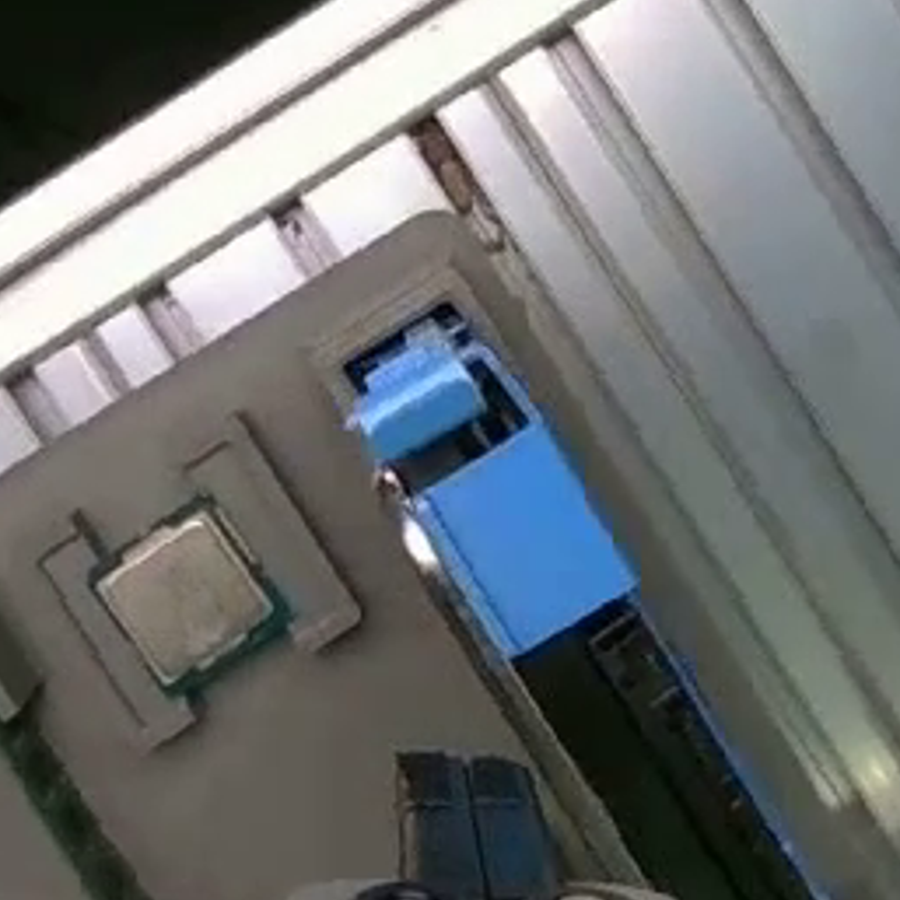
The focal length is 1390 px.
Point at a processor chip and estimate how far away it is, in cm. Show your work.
Location: (187, 593)
Endpoints: (147, 537), (227, 657)
Apparent size = sqrt((227 - 147)^2 + (657 - 537)^2) = 144 px
True size ≈ 3.4 cm
Depth = focal length * true size / apparent size = 1390 * 3.4 / 144 = 32.8 cm
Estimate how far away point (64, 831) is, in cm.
32.1
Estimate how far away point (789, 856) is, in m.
0.20
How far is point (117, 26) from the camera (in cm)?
117.3
